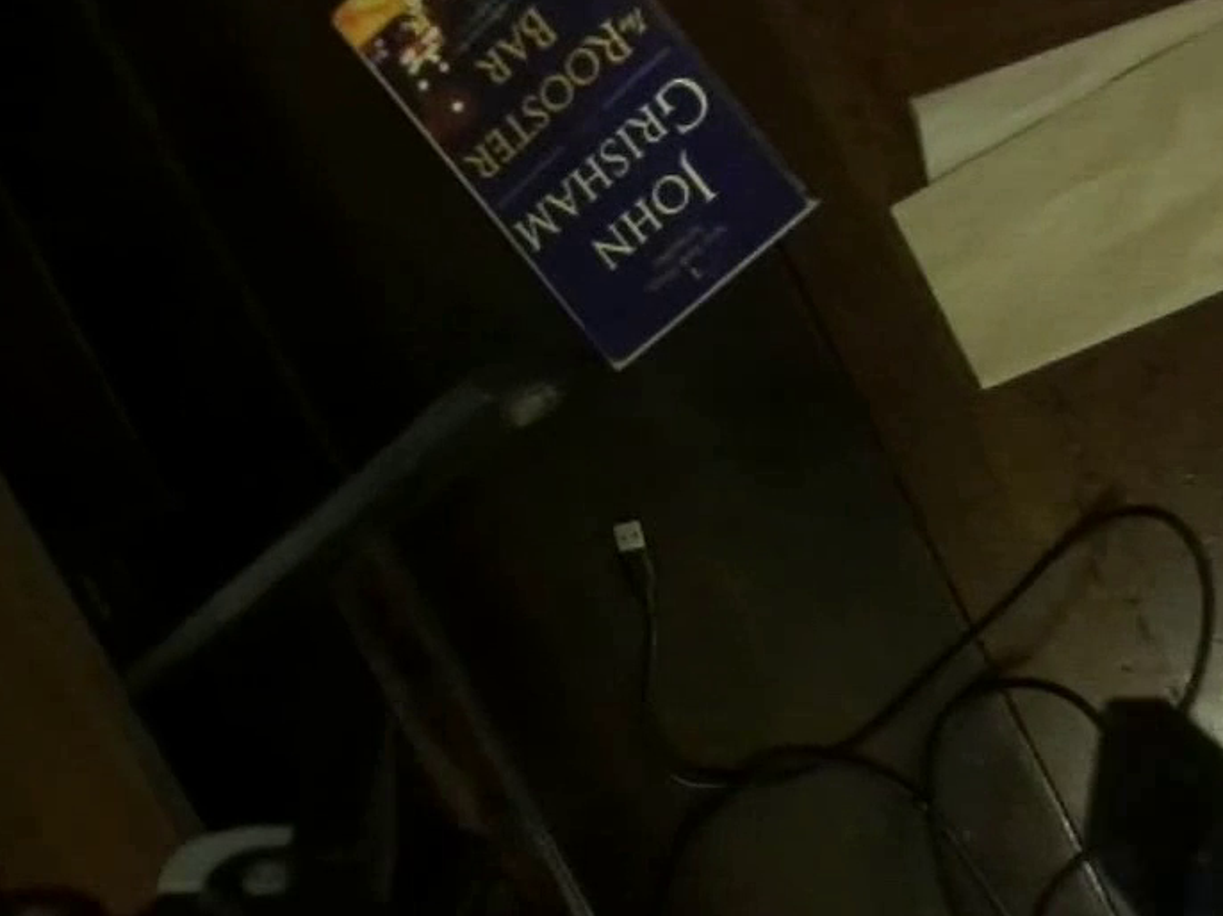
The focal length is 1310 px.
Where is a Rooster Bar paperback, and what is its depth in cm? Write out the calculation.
Location: (510, 32)
Edges: (471, 187), (672, 23)
Size in the image = sqrt((672 - 471)^2 + (187 - 23)^2) = 259 px
Physical size: about 10.3 cm
Distance = focal length * physical size / size in the image = 1310 * 10.3 / 259 = 52.1 cm
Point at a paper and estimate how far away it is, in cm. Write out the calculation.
Location: (1152, 161)
Edges: (1100, 35), (1195, 300)
Size in the image = sqrt((1195 - 1100)^2 + (300 - 35)^2) = 282 px
Physical size: about 11.3 cm
Distance = focal length * physical size / size in the image = 1310 * 11.3 / 282 = 52.5 cm
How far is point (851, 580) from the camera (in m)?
0.58
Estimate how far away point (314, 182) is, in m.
0.59
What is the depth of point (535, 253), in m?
0.56
